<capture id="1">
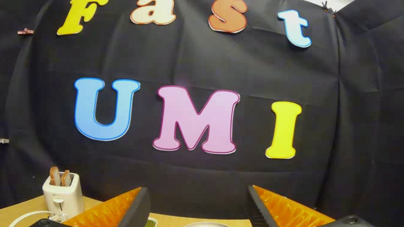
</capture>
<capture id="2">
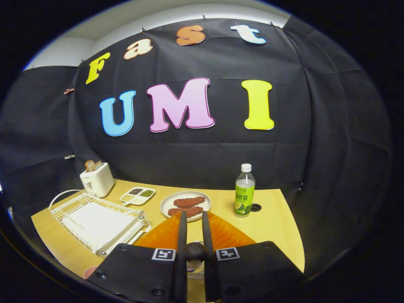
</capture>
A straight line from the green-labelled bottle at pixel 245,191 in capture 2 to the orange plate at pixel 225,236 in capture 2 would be 32.2 cm long.
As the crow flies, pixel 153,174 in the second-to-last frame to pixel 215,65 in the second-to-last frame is 60.6 cm.
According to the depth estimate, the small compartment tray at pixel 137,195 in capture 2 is 58.5 cm from the camera.
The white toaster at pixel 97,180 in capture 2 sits 54.1 cm from the camera.
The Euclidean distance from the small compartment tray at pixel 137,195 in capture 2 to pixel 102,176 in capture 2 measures 24.4 cm.
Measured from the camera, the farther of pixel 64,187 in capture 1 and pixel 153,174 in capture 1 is pixel 153,174 in capture 1.
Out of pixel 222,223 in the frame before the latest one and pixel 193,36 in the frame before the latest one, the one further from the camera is pixel 193,36 in the frame before the latest one.
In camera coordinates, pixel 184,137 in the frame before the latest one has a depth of 81.4 cm.
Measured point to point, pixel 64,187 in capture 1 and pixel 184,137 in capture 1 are 53.0 cm apart.
